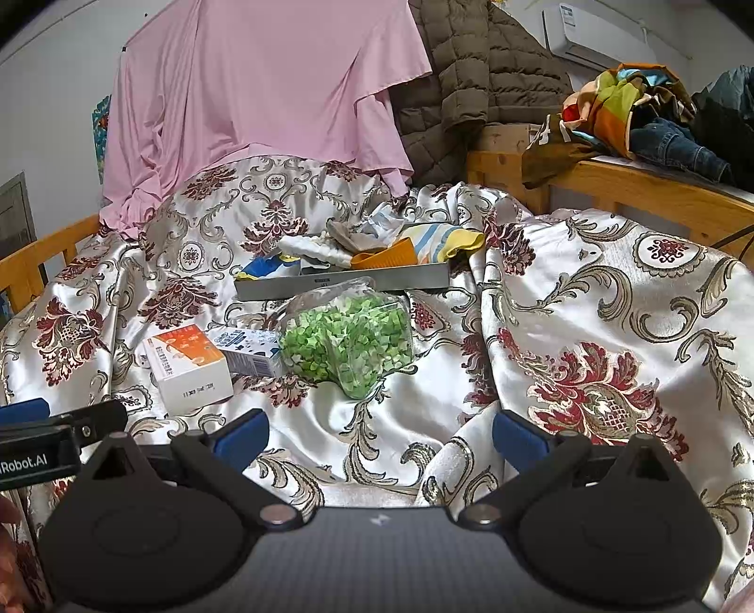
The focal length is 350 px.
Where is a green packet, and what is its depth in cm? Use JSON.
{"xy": [347, 333], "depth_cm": 34.3}
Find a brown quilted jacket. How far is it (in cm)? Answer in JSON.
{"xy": [477, 81], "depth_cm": 66.0}
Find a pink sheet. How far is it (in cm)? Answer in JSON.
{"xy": [216, 79], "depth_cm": 90.1}
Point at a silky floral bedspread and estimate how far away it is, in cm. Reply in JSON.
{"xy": [611, 328], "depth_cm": 29.5}
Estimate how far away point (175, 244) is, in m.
0.666
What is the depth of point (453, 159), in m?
0.837
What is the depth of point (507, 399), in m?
0.222
